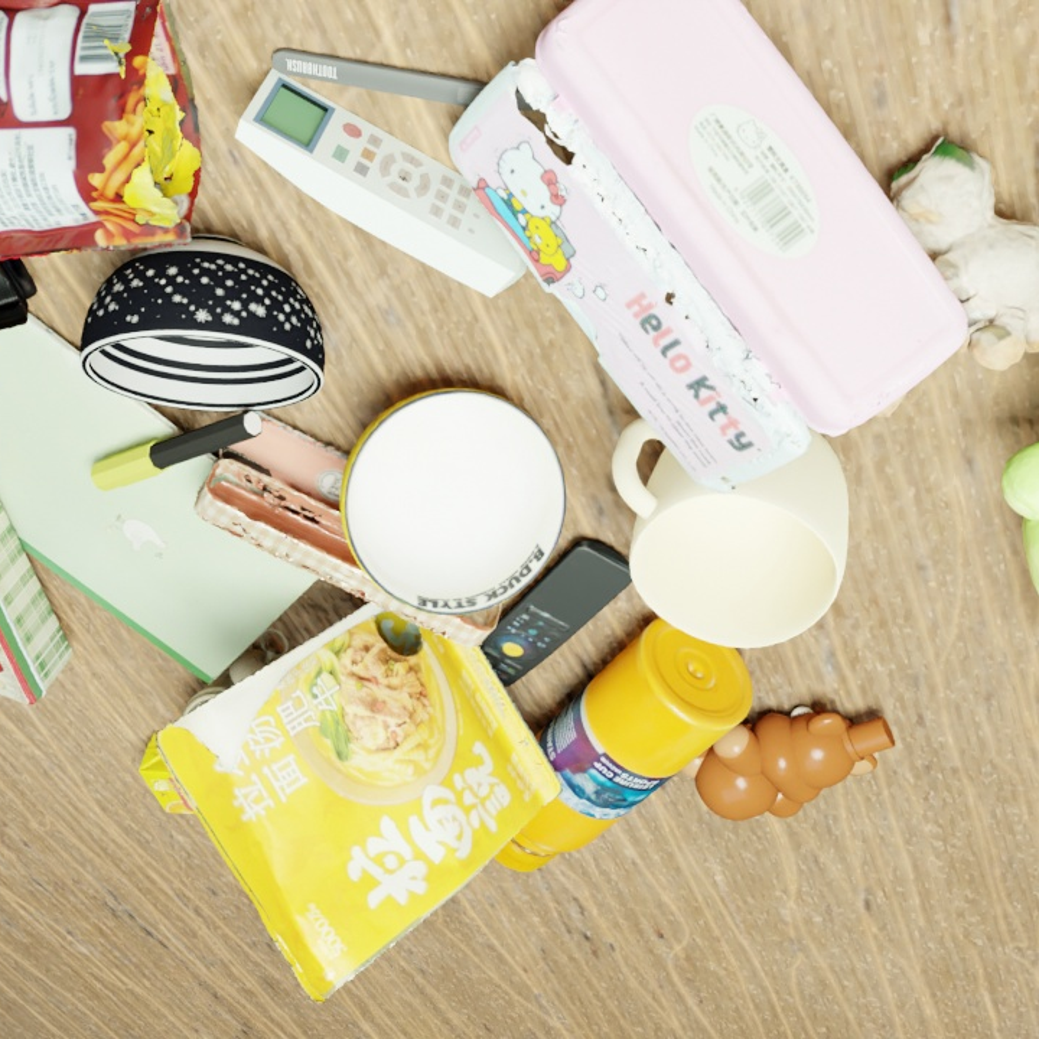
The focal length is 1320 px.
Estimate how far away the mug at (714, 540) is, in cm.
65.1
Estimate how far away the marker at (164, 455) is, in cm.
73.5
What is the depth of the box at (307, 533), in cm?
74.9
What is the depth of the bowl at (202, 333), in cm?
66.0
